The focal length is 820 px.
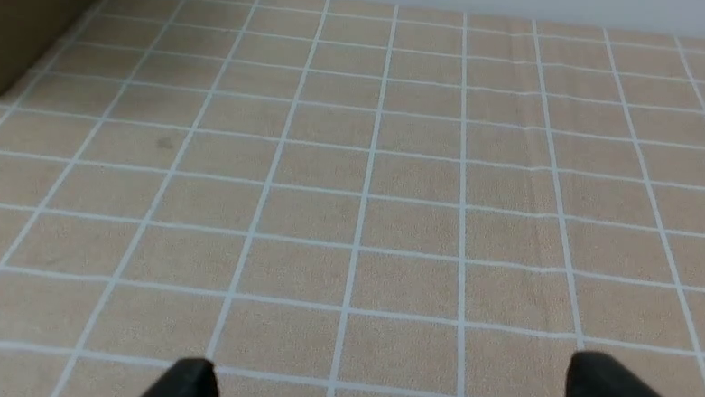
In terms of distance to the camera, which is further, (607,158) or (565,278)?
(607,158)

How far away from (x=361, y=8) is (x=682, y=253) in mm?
285

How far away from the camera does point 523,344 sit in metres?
0.327

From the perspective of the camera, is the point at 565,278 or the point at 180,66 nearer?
the point at 565,278

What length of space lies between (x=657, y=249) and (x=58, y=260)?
267 mm

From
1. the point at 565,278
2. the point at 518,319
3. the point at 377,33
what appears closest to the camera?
the point at 518,319

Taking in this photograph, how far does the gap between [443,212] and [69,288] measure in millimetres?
171

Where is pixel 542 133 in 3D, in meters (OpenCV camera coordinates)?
(0.105, -0.036, 0.452)

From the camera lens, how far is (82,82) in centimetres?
46.2

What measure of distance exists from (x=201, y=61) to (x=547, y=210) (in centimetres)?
22.5

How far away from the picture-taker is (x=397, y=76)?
1.617ft

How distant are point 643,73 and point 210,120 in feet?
0.895

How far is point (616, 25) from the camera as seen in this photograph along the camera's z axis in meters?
0.566

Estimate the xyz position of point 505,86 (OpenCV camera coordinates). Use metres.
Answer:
(0.092, -0.067, 0.491)

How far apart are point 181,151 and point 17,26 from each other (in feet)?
0.357

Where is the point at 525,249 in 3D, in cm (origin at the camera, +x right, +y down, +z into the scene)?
(7.9, 2.3, 37.2)

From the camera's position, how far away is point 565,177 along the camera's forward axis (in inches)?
16.52

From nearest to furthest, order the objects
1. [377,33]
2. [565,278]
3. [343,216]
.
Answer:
[565,278] → [343,216] → [377,33]

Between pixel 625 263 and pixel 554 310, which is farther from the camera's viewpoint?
pixel 625 263

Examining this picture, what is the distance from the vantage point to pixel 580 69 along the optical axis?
51.5cm

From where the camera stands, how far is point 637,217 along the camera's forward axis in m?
0.397

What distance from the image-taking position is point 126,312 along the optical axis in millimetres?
327

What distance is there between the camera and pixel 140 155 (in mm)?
410
